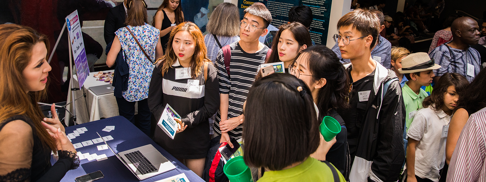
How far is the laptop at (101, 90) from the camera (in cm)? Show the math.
Endpoints: (91, 91), (114, 87)
True span ≈ 29.2 cm
Span in pixels = √((114 - 91)² + (91 - 87)²) = 23 px
Focal length ≈ 300 px
Depth = focal length · true span / span in pixels = 300 · 29.2 / 23 = 380.9 cm
